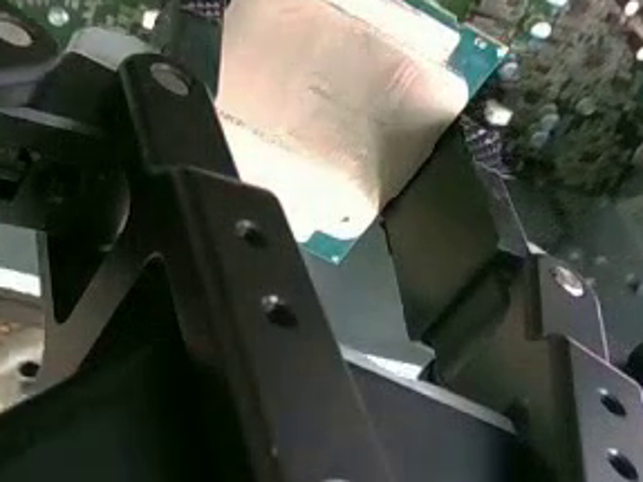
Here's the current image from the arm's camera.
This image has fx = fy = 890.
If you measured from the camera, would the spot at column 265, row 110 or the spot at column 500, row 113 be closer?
the spot at column 265, row 110

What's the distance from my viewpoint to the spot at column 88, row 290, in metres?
0.099 m

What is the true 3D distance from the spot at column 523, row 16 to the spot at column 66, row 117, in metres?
0.296 m

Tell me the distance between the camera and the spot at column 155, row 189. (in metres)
0.090 m

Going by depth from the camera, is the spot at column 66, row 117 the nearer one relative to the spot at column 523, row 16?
yes

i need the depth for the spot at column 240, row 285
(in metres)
0.079 m

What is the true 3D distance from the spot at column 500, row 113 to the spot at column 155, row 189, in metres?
0.299 m

